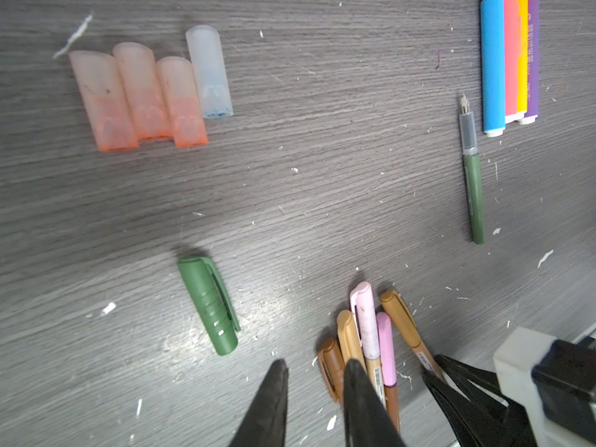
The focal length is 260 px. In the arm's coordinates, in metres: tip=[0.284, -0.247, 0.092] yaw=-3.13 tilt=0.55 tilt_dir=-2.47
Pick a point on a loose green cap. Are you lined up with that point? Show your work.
Loose green cap: pixel (208, 304)
Where the gripper would land: (254, 295)
Gap right in the image ≈ -0.028 m
Gap up in the image ≈ 0.004 m
Image right, in the arm's axes = (cos(yaw), sin(yaw)) = (cos(-3.13), sin(-3.13)) = (-1.000, -0.012)
Image up, in the arm's axes = (-sin(yaw), cos(yaw)) = (0.012, -1.000)
Move = gap right × image right + gap up × image up = -0.028 × (-1.000, -0.012) + 0.004 × (0.012, -1.000) = (0.028, -0.004) m
Target = tip + move = (0.284, -0.247) + (0.028, -0.004) = (0.312, -0.251) m
Distance to move = √(0.028² + (-0.004)²) = 0.028 m
Lined up (within 0.02 m)? 0.028 ≥ 0.02, so no
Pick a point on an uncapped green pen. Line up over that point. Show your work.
Uncapped green pen: pixel (474, 192)
Where the gripper would land: (254, 295)
Gap right in the image ≈ 0.194 m
Gap up in the image ≈ 0.059 m
Image right, in the arm's axes = (cos(yaw), sin(yaw)) = (cos(-3.13), sin(-3.13)) = (-1.000, -0.012)
Image up, in the arm's axes = (-sin(yaw), cos(yaw)) = (0.012, -1.000)
Move = gap right × image right + gap up × image up = 0.194 × (-1.000, -0.012) + 0.059 × (0.012, -1.000) = (-0.193, -0.061) m
Target = tip + move = (0.284, -0.247) + (-0.193, -0.061) = (0.091, -0.308) m
Distance to move = √((-0.193)² + (-0.061)²) = 0.202 m
Lined up before moving (within 0.02 m)? 0.202 ≥ 0.02, so no
